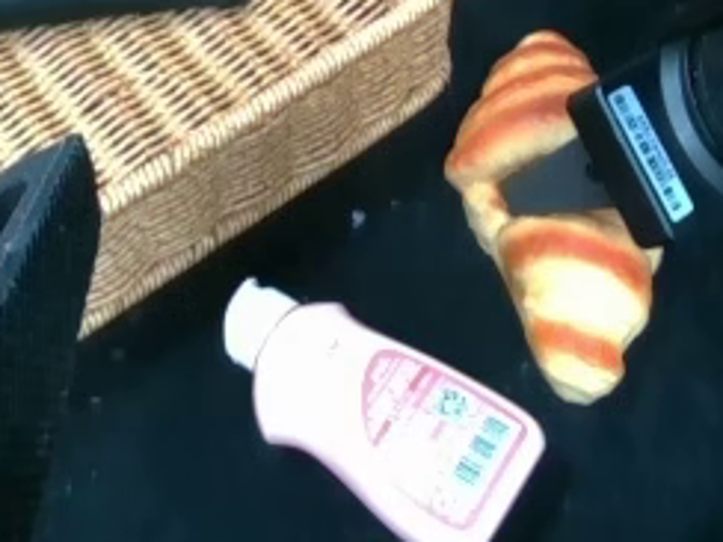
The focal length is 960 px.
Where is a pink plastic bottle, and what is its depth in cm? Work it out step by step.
Location: (422, 439)
Edges: (225, 328), (509, 505)
Apparent size = sqrt((509 - 225)^2 + (505 - 328)^2) = 335 px
Physical size: about 10.9 cm
Depth = focal length * physical size / apparent size = 960 * 10.9 / 335 = 31.2 cm
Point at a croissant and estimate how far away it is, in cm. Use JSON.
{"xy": [573, 262], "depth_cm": 32.4}
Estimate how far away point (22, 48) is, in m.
0.41
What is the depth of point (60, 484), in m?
0.32
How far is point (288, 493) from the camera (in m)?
0.32
